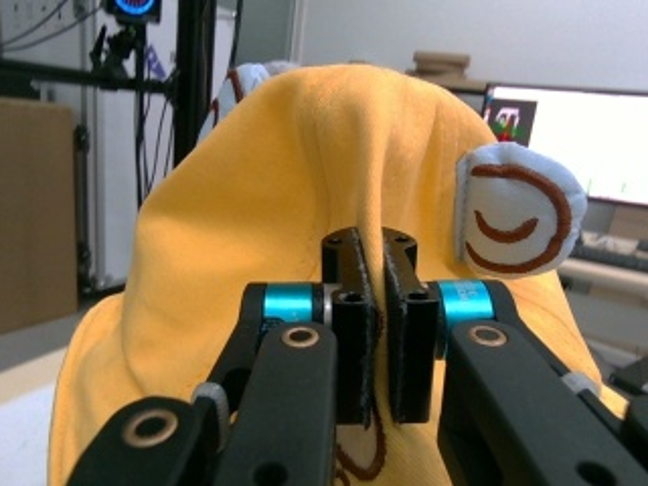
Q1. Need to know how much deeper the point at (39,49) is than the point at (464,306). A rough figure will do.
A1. 1.6 m

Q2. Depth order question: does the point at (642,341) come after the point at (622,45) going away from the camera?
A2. no

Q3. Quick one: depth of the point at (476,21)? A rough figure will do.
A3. 2.8 m

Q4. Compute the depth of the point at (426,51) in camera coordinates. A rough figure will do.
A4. 3.0 m

